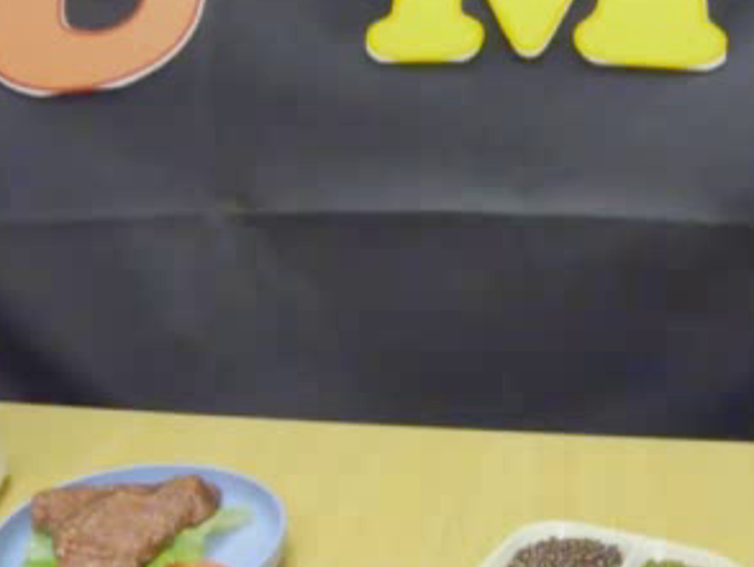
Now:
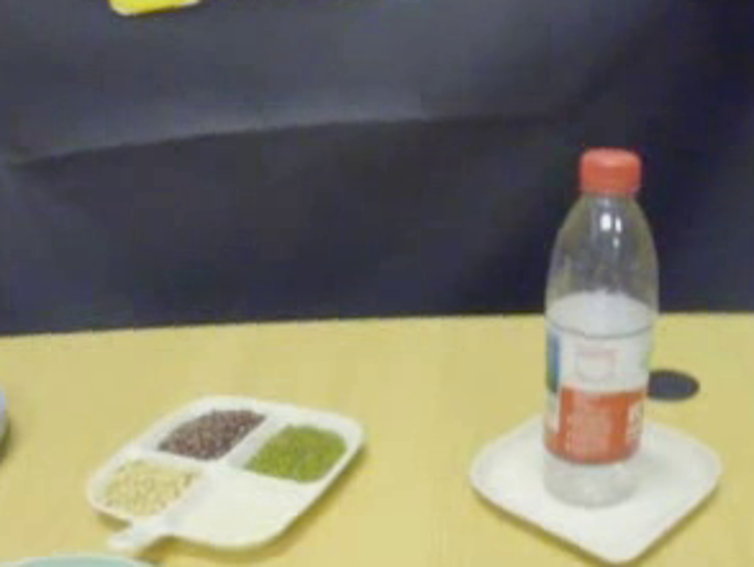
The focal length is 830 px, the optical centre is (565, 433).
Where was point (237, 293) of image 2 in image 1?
[486, 390]
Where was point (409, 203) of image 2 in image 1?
[685, 310]
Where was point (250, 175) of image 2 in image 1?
[517, 263]
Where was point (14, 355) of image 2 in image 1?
[248, 440]
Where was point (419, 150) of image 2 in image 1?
[702, 254]
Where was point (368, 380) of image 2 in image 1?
[696, 509]
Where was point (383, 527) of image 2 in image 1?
out of view
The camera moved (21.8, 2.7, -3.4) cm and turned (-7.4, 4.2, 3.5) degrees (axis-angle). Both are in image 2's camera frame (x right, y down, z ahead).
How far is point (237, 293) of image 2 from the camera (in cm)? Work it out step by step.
Same point in image 1: (486, 390)
Lens distortion: too large to triangulate
Depth by eye ≈ 86.7 cm
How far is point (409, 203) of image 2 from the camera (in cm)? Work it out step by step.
Same point in image 1: (685, 310)
Lens distortion: too large to triangulate
Depth by eye ≈ 84.9 cm
